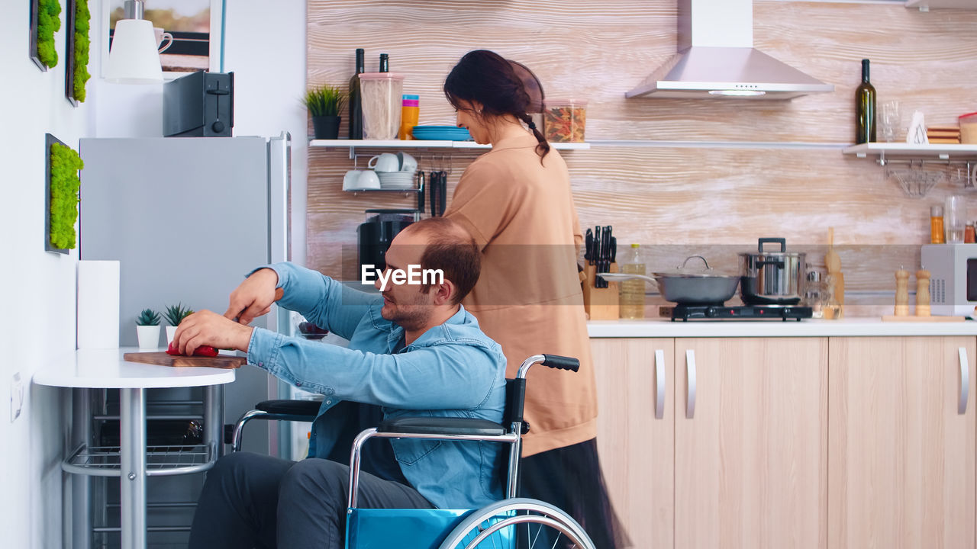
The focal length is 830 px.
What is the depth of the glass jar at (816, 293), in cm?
318.4
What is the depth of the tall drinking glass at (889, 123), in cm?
332.8
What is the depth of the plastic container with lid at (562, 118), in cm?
316.6
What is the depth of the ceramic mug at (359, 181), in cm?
301.8
